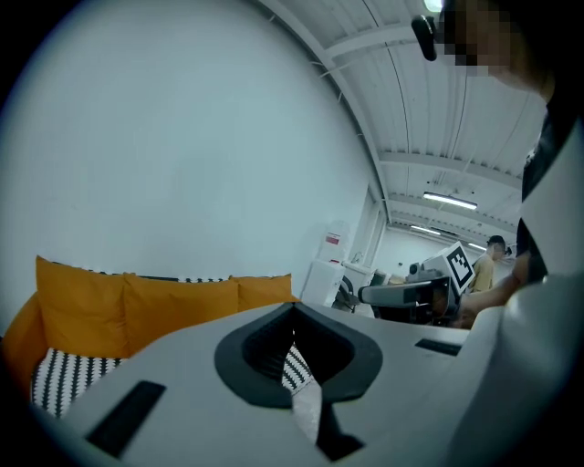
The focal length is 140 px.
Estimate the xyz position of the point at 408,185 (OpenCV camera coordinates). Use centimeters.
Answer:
(292.7, -120.9, 273.0)

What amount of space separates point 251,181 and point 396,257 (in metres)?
6.61

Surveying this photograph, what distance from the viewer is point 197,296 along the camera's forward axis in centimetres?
50.0

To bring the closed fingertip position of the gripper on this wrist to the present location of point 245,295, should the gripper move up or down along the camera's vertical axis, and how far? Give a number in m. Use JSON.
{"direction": "down", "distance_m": 0.296}

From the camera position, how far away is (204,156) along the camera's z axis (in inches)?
23.16

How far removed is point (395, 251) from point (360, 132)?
5471mm

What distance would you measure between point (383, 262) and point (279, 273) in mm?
6001

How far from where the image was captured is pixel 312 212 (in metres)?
1.34

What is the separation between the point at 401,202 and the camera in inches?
132.20

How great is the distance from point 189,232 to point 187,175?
28.9cm

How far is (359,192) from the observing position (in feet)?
7.15

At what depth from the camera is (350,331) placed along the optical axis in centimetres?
5.9

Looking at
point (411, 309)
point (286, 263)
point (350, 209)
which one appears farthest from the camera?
point (350, 209)

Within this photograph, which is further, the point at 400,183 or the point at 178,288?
the point at 400,183

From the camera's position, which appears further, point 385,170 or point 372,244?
point 372,244

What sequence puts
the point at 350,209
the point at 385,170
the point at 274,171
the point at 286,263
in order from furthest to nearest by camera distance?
1. the point at 385,170
2. the point at 350,209
3. the point at 286,263
4. the point at 274,171

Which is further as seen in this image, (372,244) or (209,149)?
(372,244)

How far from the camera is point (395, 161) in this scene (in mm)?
1924

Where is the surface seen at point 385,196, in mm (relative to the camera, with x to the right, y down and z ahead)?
(2702, -1071, 3429)

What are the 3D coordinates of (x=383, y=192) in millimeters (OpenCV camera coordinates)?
(2520, -1118, 3263)

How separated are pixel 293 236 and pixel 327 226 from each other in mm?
576

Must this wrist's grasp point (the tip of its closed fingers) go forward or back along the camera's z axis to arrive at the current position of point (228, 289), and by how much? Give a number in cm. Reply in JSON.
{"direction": "forward", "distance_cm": 53.7}

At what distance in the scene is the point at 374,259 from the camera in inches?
197.11

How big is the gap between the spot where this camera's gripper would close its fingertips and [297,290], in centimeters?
149.6

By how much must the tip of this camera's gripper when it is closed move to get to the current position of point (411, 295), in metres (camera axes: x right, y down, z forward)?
(0.146, 0.026, 0.024)

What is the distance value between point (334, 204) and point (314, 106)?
3.571 ft

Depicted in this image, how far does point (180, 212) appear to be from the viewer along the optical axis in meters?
0.57
